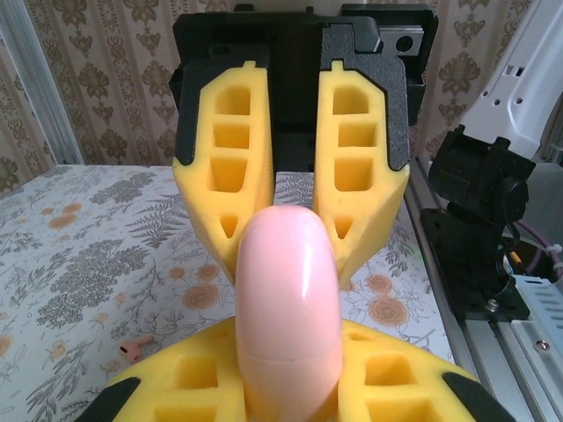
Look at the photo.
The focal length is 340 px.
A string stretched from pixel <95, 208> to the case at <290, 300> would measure 59.5 cm.
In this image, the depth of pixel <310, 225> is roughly 6.9 cm.
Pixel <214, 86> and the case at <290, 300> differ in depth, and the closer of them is the case at <290, 300>.
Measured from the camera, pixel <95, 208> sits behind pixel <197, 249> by 10.4 cm.
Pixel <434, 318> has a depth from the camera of 34.3 cm.
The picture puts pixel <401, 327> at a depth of 33.6 cm.
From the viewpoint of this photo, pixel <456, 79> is 60.1 cm away.
